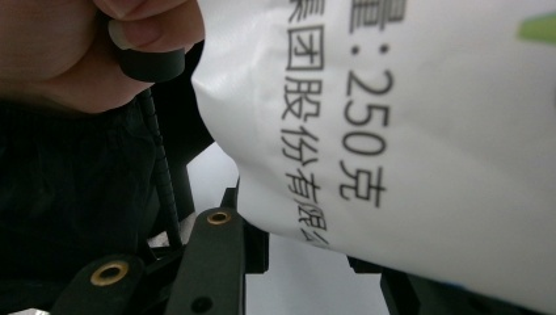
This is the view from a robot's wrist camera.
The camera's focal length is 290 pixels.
(1) Which is the closer of the two, the pouch seen at (x=421, y=131) or the spot at (x=106, y=46)?
Solution: the pouch seen at (x=421, y=131)
(2) the camera and the spot at (x=400, y=184) less than 100 millimetres apart? Answer yes or no.
Solution: yes
(3) The spot at (x=219, y=229) further away than the spot at (x=542, y=175)? Answer yes or no.
Solution: yes
(4) Can you see whether the spot at (x=138, y=29) or the spot at (x=357, y=89) is farther from the camera?
Solution: the spot at (x=138, y=29)
(5) Give me the range from the camera to the spot at (x=315, y=176). Give it in millimeters.
Solution: 58 millimetres
